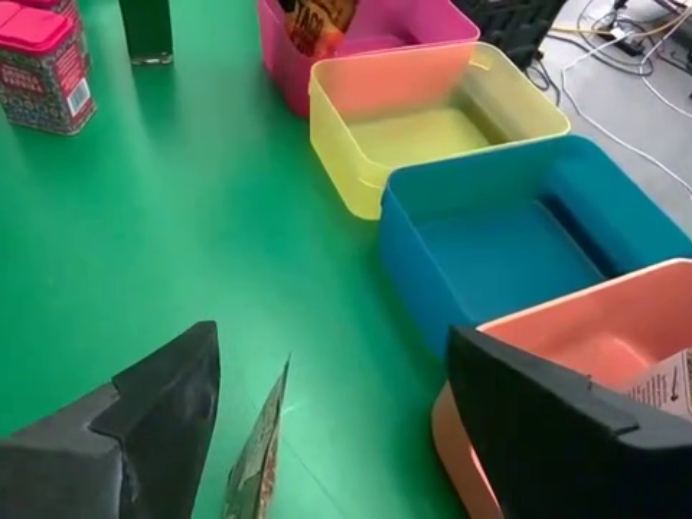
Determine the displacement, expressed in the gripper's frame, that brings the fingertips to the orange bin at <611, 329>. In the tool frame, the offset from the fingertips to the orange bin at <611, 329> is 21.2 cm to the right, 10.3 cm down and 19.3 cm forward.
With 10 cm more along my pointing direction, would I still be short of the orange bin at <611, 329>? yes
